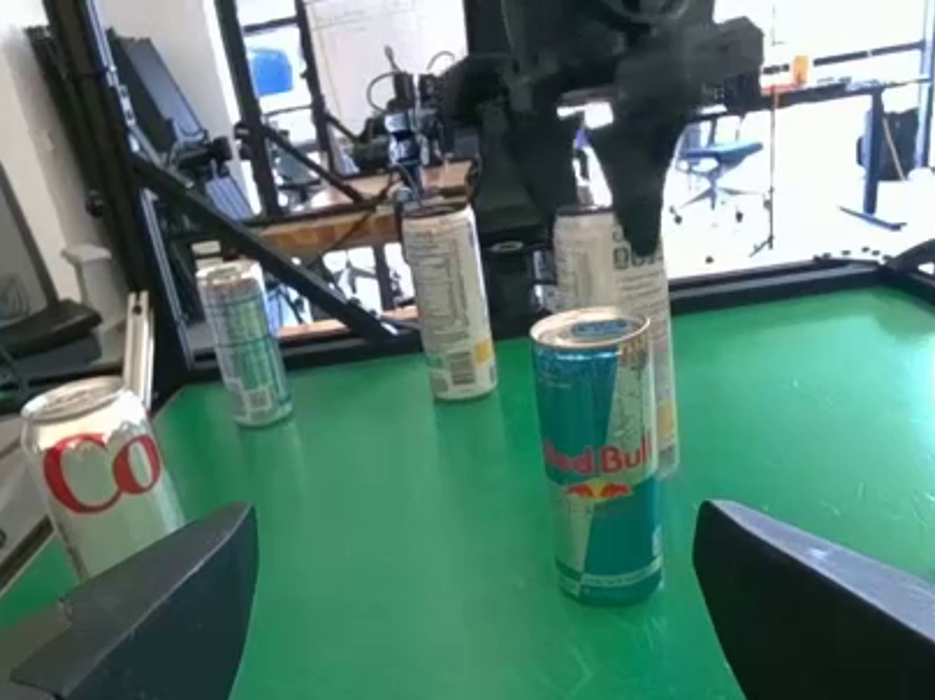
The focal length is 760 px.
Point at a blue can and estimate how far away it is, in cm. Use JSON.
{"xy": [595, 369], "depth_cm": 31.4}
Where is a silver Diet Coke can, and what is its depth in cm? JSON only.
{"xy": [89, 441], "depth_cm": 37.5}
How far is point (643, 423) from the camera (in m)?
0.326
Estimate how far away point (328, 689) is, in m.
0.349
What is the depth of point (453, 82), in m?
0.425
